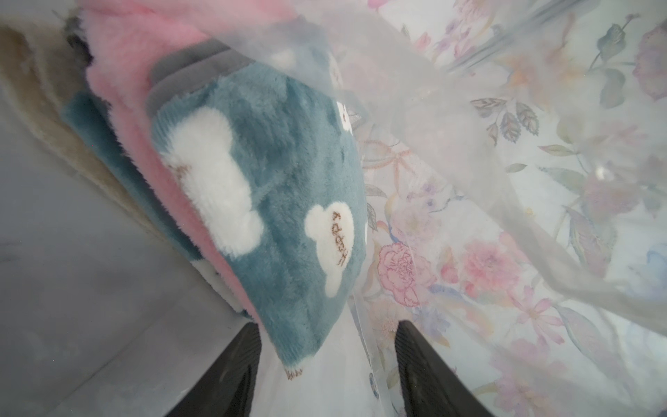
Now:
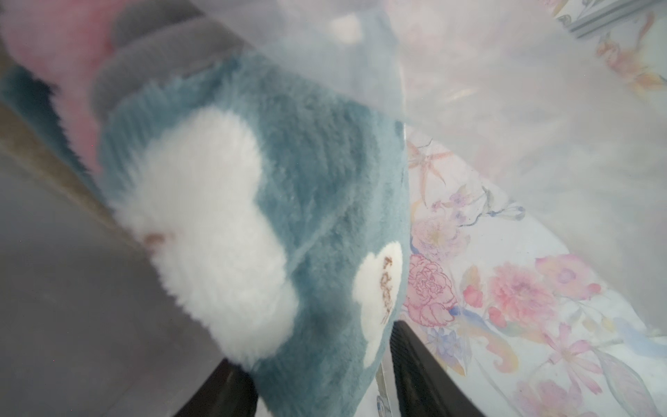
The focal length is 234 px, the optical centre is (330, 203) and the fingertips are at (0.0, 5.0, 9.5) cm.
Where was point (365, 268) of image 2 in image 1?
[314, 214]
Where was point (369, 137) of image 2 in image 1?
[303, 123]
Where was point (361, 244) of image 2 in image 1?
[307, 195]
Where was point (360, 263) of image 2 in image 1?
[308, 209]
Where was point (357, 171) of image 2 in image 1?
[296, 144]
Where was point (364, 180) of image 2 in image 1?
[304, 151]
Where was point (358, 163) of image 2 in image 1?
[296, 139]
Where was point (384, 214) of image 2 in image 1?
[328, 180]
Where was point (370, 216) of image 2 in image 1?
[313, 177]
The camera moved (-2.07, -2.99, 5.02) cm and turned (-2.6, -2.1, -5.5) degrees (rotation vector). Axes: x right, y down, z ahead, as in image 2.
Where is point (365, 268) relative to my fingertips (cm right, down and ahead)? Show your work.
In image 1: (314, 214)
Lens distortion: small
With the camera's turn undone = (314, 214) rotated by (2.6, 2.1, 5.5) degrees = (322, 202)
Disparity in y = 202 − 268 = -66 px
Pixels from centre = 202 − 203 = -1 px
Depth = (focal length × move down − pixels from centre × move ahead) / disparity = (234 × (-2.99) − (-1) × 5.02) / (-66) = (-699.66 − (-5.02)) / (-66) = -694.64 / (-66) = 10.5 cm
Right of the camera ≈ 1.6 cm
Down from the camera ≈ 2.7 cm
Offset = (right, down, depth) − fingertips = (1.6, 2.7, 10.5) − (0.0, 5.0, 9.5) = (1.6, -2.3, 1.0) cm
If I closed now, would that point be between the fingertips? no
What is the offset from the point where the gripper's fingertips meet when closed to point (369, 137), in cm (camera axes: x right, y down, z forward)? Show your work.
In image 1: (303, 123)
Lens distortion: small
With the camera's turn undone = (303, 123) rotated by (2.6, 2.1, 5.5) degrees = (320, 109)
Disparity in x = 320 − 369 = -49 px
Pixels from centre = 320 − 330 = -10 px
Depth = (focal length × move right − pixels from centre × move ahead) / disparity = (234 × (-2.07) − (-10) × 5.02) / (-49) = (-484.38 − (-50.2)) / (-49) = -434.18 / (-49) = 8.9 cm
Right of the camera = (x − centre x) × depth / focal length = (369 − 330) × 8.9 / 234 = 1.5 cm
Down from the camera = (y − centre y) × depth / focal length = (137 − 203) × 8.9 / 234 = -2.5 cm
Offset = (right, down, depth) − fingertips = (1.5, -2.5, 8.9) − (0.0, 5.0, 9.5) = (1.5, -7.5, -0.6) cm
If I closed now, would that point be between the fingertips? no
